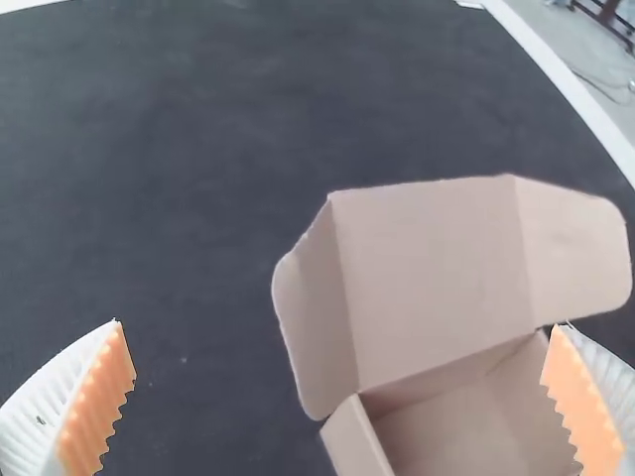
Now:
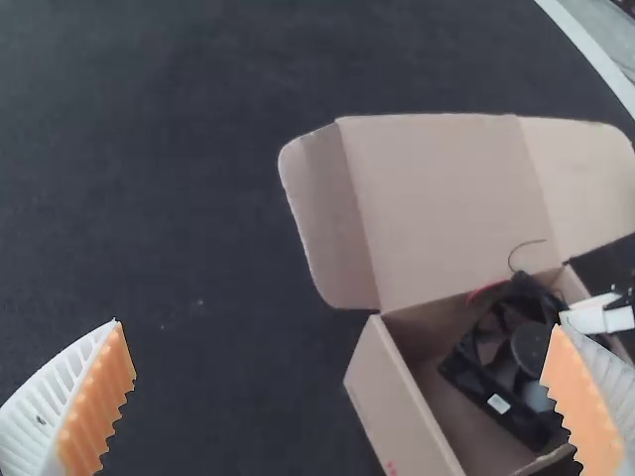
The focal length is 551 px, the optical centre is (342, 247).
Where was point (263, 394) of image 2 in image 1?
[245, 447]
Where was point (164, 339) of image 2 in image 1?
[151, 398]
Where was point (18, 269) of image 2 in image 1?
[11, 330]
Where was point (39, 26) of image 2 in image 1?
[18, 76]
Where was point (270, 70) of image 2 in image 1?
[243, 125]
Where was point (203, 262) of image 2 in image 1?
[185, 323]
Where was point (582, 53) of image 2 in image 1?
[556, 85]
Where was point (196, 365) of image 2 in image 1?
[182, 422]
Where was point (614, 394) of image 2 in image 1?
on the gripper
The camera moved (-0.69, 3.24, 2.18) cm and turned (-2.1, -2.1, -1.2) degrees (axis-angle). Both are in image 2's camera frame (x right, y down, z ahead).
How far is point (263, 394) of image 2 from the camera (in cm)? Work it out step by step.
In image 1: (245, 447)
Lens distortion: too large to triangulate
Depth ≈ 37.2 cm
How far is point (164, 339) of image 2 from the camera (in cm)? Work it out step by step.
In image 1: (151, 398)
Lens distortion: too large to triangulate
Depth ≈ 37.4 cm
